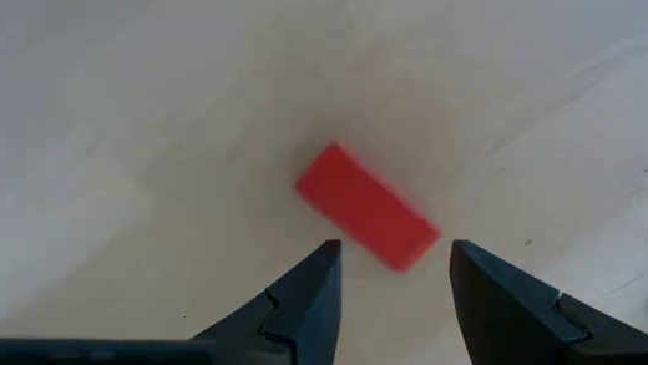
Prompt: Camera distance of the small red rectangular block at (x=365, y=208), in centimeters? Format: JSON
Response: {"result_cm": 12.6}

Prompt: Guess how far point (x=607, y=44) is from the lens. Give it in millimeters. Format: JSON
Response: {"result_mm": 124}

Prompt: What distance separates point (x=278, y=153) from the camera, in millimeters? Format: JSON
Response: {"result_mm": 127}

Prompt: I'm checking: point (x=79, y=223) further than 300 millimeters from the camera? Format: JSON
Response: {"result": false}

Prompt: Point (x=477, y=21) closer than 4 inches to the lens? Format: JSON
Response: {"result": false}

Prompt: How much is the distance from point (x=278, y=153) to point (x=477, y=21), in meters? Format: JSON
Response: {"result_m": 0.073}

